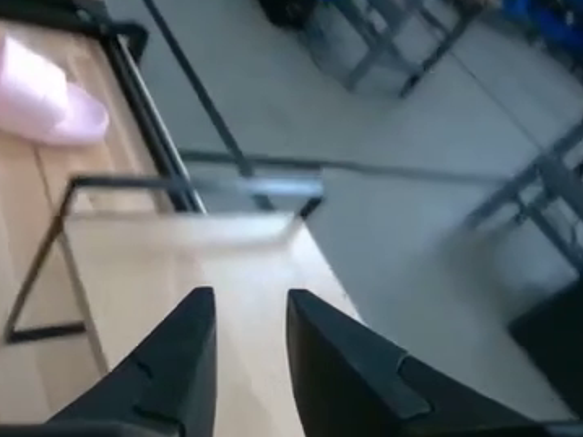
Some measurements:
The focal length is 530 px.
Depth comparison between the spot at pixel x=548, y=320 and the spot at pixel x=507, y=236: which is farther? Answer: The spot at pixel x=507, y=236.
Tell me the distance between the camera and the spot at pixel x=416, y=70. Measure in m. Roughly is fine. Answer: 3.6 m.
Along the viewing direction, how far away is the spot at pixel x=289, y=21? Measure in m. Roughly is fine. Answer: 3.5 m.
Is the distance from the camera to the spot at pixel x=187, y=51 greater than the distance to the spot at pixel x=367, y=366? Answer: Yes.
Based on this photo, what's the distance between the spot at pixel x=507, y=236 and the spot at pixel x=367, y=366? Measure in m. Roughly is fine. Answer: 3.3 m.
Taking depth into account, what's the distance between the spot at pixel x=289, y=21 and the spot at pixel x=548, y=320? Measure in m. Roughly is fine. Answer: 2.3 m.
